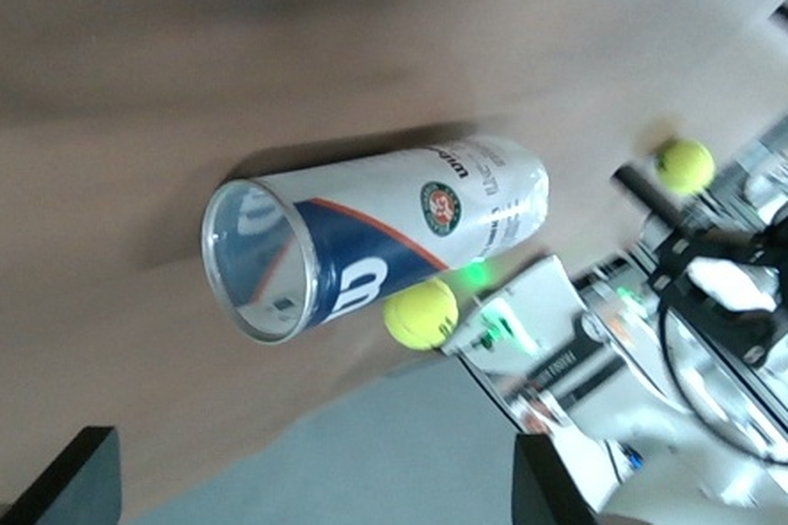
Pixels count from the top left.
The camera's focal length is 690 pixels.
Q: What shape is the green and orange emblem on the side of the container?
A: Round
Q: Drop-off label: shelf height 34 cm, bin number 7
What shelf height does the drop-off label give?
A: 34 cm
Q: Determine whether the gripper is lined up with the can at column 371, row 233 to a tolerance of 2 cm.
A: no
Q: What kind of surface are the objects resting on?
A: A plain brownish tabletop
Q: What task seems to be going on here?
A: The gripper seems to be handling tennis balls and their container.
